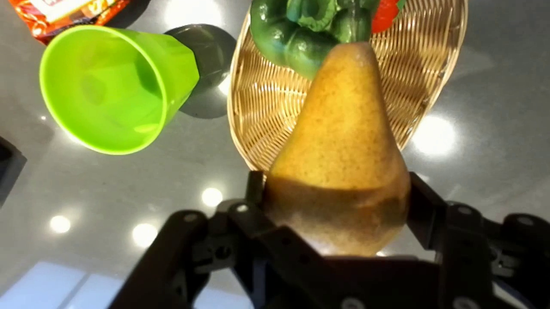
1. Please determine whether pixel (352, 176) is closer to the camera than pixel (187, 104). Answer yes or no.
Yes
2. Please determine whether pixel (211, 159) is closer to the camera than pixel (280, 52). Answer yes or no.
No
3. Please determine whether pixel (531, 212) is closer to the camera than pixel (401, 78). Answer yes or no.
No
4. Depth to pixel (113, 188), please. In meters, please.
0.381 metres
